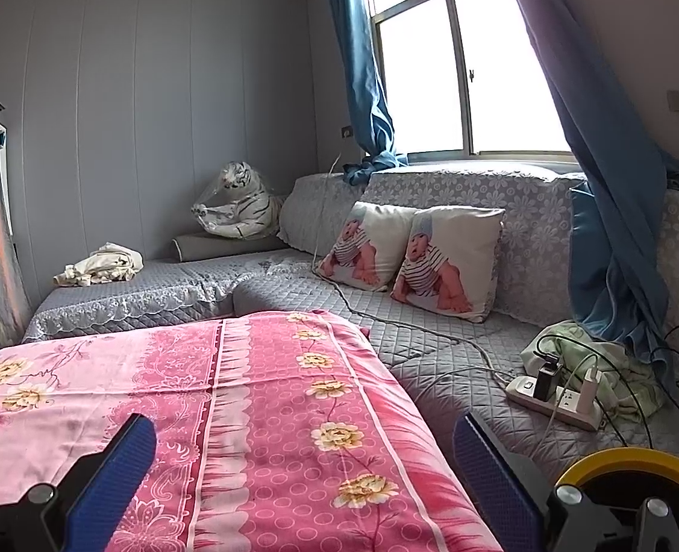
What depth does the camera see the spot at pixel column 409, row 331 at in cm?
98.0 cm
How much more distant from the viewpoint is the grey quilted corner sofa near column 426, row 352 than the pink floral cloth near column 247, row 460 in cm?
53.8 cm
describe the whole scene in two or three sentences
A pink floral cloth covers a surface in the foreground, with two dark gripper fingers at the bottom of the view. Behind it is a grey quilted corner sofa with two baby-print cushions, a white tiger plush, some crumpled cloths and a power strip with cables. A bright window with blue curtains is above the sofa, next to a grey panelled wall.
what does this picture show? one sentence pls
A room with a grey corner sofa under a blue-curtained window, seen across a pink floral cloth from a gripper camera.
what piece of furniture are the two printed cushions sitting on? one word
Sofa
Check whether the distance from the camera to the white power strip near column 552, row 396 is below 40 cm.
No
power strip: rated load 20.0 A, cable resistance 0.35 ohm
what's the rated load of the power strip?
The power strip's rated load is 20.0 A.
